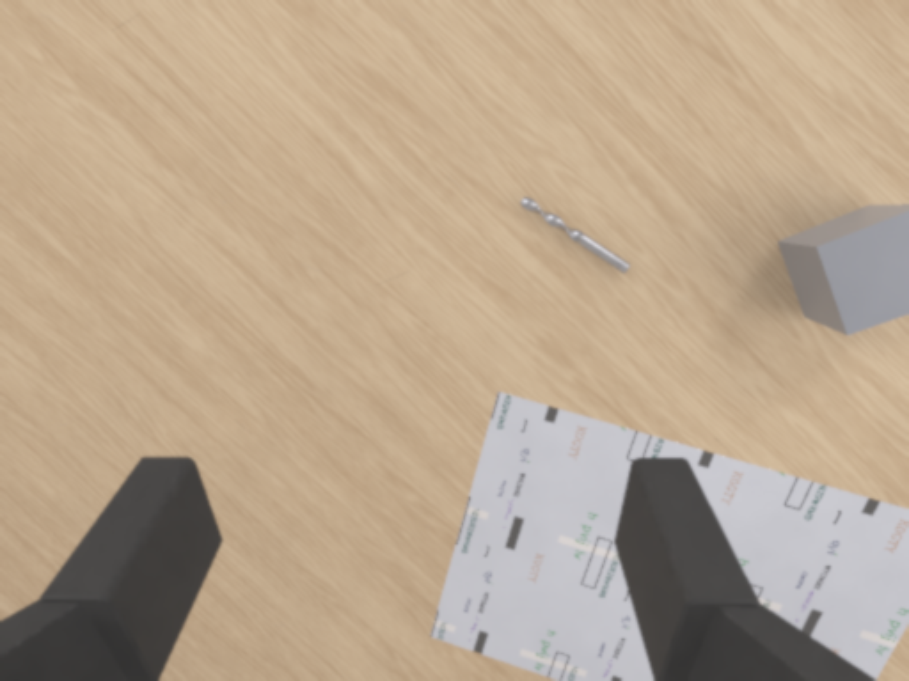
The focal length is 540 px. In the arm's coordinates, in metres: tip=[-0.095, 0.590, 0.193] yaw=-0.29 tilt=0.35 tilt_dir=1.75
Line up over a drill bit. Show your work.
Drill bit: at (577, 236)
Going straight down, the gripper lands at: (508, 303)
Offset right in the image: about 0.042 m
Offset up in the image: about 0.043 m
Image right, in the arm's axes = (cos(yaw), sin(yaw)) = (cos(-0.29), sin(-0.29)) = (0.958, -0.286)
Image up, in the arm's axes = (-sin(yaw), cos(yaw)) = (0.286, 0.958)
Move = offset right * image right + offset up * image up = 0.042 * (0.958, -0.286) + 0.043 * (0.286, 0.958) = (0.053, 0.029) m
New position = tip + move = (-0.095, 0.590) + (0.053, 0.029) = (-0.042, 0.619) m
Distance to move = sqrt(0.053^2 + 0.029^2) = 0.060 m
Lined up before the move (within 0.02 m)? 0.060 >= 0.02, so no
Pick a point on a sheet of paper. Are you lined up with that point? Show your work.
Sheet of paper: at (569, 579)
Going straight down, the gripper lands at: (508, 303)
Offset right in the image: about 0.048 m
Offset up in the image: about -0.200 m
Image right, in the arm's axes = (cos(yaw), sin(yaw)) = (cos(-0.29), sin(-0.29)) = (0.958, -0.286)
Image up, in the arm's axes = (-sin(yaw), cos(yaw)) = (0.286, 0.958)
Move = offset right * image right + offset up * image up = 0.048 * (0.958, -0.286) + (-0.200) * (0.286, 0.958) = (-0.011, -0.205) m
New position = tip + move = (-0.095, 0.590) + (-0.011, -0.205) = (-0.106, 0.385) m
Distance to move = sqrt((-0.011)^2 + (-0.205)^2) = 0.205 m
Lined up (within 0.02 m)? 0.205 >= 0.02, so no
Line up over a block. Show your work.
Block: at (853, 268)
Going straight down, the gripper lands at: (508, 303)
Offset right in the image: about 0.173 m
Offset up in the image: about 0.031 m
Image right, in the arm's axes = (cos(yaw), sin(yaw)) = (cos(-0.29), sin(-0.29)) = (0.958, -0.286)
Image up, in the arm's axes = (-sin(yaw), cos(yaw)) = (0.286, 0.958)
Move = offset right * image right + offset up * image up = 0.173 * (0.958, -0.286) + 0.031 * (0.286, 0.958) = (0.175, -0.020) m
New position = tip + move = (-0.095, 0.590) + (0.175, -0.020) = (0.080, 0.570) m
Distance to move = sqrt(0.175^2 + (-0.020)^2) = 0.176 m
Lined up before the move (within 0.02 m)? 0.176 >= 0.02, so no
